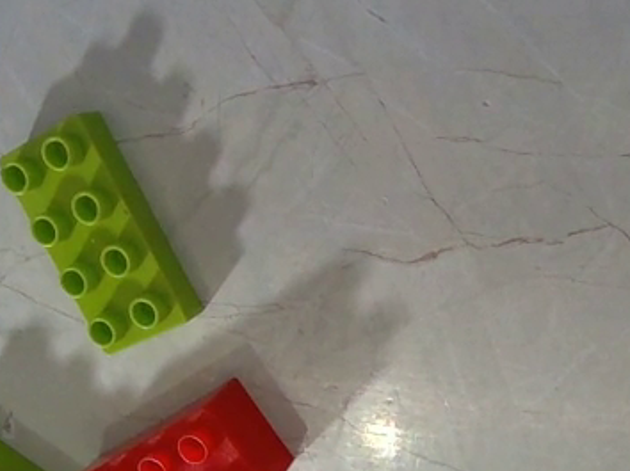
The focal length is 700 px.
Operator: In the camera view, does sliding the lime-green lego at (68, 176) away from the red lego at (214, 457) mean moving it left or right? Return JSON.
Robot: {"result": "left"}
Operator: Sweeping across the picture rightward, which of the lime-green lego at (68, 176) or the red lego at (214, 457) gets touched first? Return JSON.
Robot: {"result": "the lime-green lego"}
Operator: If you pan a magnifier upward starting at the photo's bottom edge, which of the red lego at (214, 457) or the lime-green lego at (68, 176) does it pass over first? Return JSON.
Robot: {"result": "the red lego"}
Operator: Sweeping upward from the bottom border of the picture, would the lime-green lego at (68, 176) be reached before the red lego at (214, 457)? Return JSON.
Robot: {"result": "no"}
